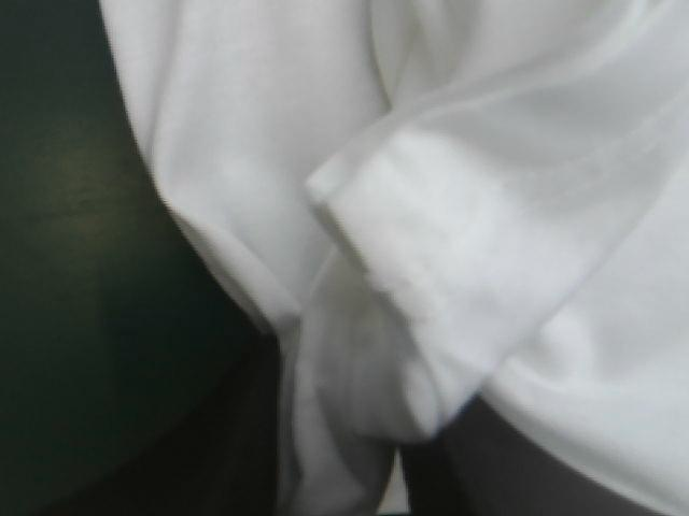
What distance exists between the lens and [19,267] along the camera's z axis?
111mm

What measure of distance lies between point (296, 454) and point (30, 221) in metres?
0.072

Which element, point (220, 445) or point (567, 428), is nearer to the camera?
point (220, 445)

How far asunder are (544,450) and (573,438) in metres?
0.063

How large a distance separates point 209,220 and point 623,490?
0.118 metres

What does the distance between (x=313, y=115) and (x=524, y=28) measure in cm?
4.6

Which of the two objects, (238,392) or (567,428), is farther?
(567,428)

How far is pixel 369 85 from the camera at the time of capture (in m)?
0.111

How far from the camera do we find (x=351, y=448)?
112 millimetres

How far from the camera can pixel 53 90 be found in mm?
102

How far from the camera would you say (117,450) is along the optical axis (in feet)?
0.408

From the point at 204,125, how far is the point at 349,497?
3.30 inches

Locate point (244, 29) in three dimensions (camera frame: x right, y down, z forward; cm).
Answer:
(-1.9, -4.0, 10.6)

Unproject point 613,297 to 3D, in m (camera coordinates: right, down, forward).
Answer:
(0.064, 0.016, 0.126)

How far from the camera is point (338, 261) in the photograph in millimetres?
116

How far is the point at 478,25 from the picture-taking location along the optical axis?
10.7 centimetres

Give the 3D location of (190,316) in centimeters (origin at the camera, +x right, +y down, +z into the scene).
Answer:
(-3.3, 1.9, 11.6)

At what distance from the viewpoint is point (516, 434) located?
7.8 centimetres

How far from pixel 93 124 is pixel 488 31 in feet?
0.262

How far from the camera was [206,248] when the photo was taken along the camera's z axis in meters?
0.111

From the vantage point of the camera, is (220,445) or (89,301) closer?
(220,445)
